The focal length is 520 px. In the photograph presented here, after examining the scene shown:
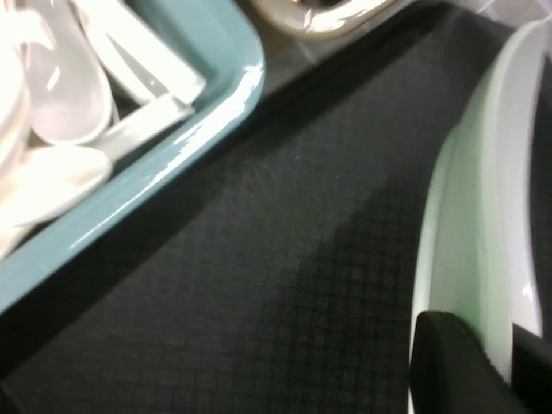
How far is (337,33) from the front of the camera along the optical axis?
0.846 ft

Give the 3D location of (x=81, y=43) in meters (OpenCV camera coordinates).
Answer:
(-0.088, -0.074, 0.236)

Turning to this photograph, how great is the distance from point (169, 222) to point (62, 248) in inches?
3.83

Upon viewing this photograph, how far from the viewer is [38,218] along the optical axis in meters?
0.21

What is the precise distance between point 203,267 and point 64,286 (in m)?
0.07

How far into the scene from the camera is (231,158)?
313mm

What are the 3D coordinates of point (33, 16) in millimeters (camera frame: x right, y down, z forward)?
(-108, -85, 233)

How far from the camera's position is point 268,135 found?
1.056 ft

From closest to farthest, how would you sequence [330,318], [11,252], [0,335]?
[11,252], [0,335], [330,318]

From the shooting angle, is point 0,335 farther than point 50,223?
Yes

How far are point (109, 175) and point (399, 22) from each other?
0.772 feet

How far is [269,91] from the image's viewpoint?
1.064ft

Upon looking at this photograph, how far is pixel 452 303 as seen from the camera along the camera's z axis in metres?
0.12

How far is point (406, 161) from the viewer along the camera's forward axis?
347mm

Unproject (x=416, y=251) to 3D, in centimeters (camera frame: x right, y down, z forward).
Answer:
(9.1, 2.9, 33.6)

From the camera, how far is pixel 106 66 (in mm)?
239

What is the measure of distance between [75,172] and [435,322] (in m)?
0.16

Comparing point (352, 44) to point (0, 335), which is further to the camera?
point (352, 44)

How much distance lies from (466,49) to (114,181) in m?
0.27

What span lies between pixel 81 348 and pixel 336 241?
0.520ft

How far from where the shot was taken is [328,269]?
31.9 cm

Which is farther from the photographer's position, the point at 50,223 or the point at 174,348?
the point at 174,348

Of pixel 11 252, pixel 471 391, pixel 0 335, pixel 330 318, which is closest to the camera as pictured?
pixel 471 391
